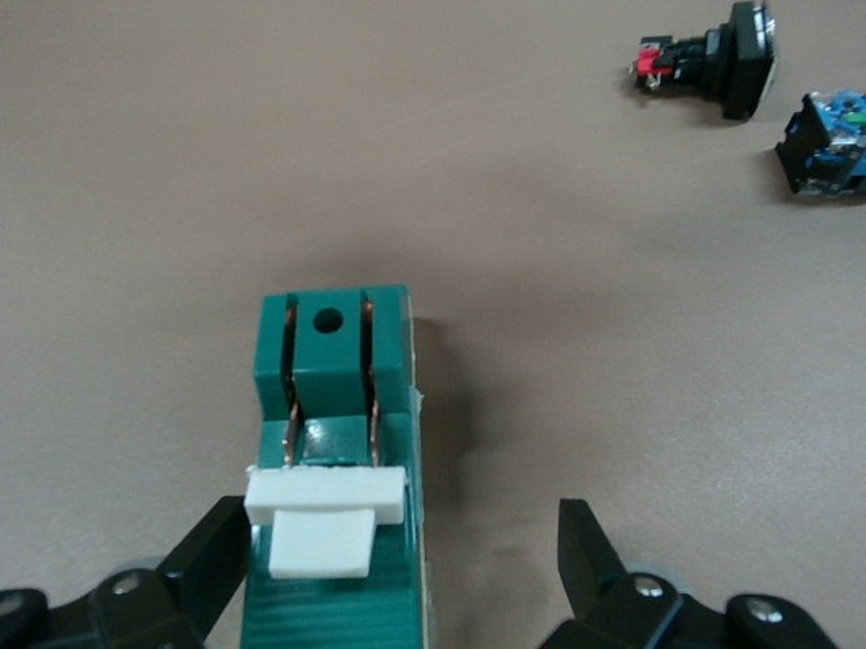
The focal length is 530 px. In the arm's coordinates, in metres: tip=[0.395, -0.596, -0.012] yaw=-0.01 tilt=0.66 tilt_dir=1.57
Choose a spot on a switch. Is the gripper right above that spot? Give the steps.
Switch: at (332, 367)
Going straight down, the gripper lands at: (404, 528)
Error right in the picture ≈ -0.016 m
Error up in the picture ≈ 0.032 m
Picture right, in the arm's axes = (cos(yaw), sin(yaw)) = (cos(-0.01), sin(-0.01)) = (1.000, -0.010)
Picture up, in the arm's axes = (-sin(yaw), cos(yaw)) = (0.010, 1.000)
Move = error right · picture right + error up · picture up = -0.016 · (1.000, -0.010) + 0.032 · (0.010, 1.000) = (-0.016, 0.032) m
Target = tip + move = (0.395, -0.596) + (-0.016, 0.032) = (0.379, -0.564) m
Length of the move = √((-0.016)² + 0.032²) = 0.036 m
Lined up (within 0.02 m)? 0.036 ≥ 0.02, so no
